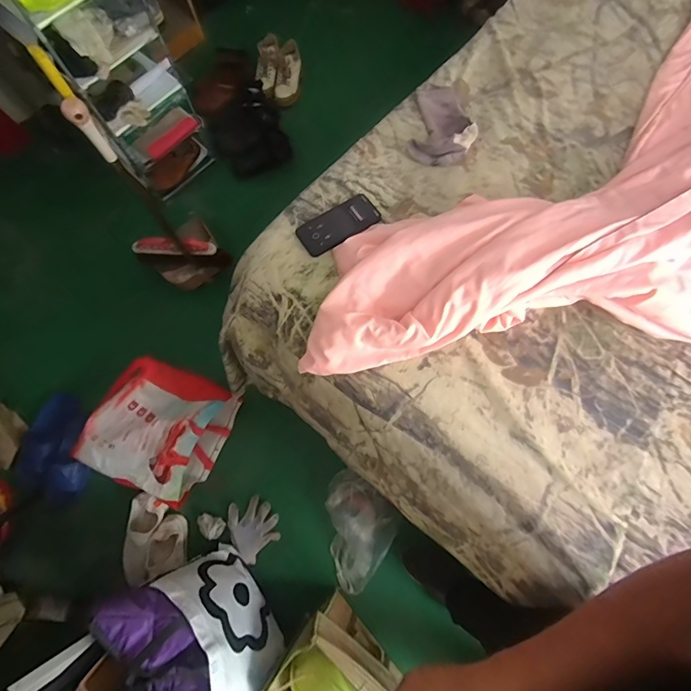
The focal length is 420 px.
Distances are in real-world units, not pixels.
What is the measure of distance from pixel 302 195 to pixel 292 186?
1.05 m

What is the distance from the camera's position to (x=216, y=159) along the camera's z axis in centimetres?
171.9

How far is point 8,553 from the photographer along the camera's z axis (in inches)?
54.81

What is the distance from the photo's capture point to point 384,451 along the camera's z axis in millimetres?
779

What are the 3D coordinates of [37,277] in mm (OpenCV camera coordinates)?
(-1503, -345, 2048)

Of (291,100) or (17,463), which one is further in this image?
(291,100)

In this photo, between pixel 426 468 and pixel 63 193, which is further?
pixel 63 193

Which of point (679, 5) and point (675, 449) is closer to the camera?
point (675, 449)

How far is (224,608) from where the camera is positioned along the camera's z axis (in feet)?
3.58

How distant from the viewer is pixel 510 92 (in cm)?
90.8

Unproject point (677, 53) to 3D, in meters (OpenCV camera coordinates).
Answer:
(0.810, -0.714, 0.947)

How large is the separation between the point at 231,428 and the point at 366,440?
76.9 cm

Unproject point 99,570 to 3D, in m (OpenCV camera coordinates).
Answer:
(-0.880, 0.800, 1.584)

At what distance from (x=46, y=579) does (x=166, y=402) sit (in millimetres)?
688

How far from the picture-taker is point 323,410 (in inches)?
33.10

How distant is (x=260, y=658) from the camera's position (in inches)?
43.56

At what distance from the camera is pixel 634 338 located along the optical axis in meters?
0.74

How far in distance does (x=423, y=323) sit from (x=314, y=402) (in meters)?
0.29

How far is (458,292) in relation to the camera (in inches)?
25.71

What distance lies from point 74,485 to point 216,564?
21.95 inches

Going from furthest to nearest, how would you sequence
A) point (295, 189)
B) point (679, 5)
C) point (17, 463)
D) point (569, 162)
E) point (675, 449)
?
point (295, 189) > point (17, 463) > point (679, 5) > point (569, 162) > point (675, 449)

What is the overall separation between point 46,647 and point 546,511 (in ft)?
4.82

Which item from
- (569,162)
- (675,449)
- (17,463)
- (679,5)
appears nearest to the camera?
(675,449)
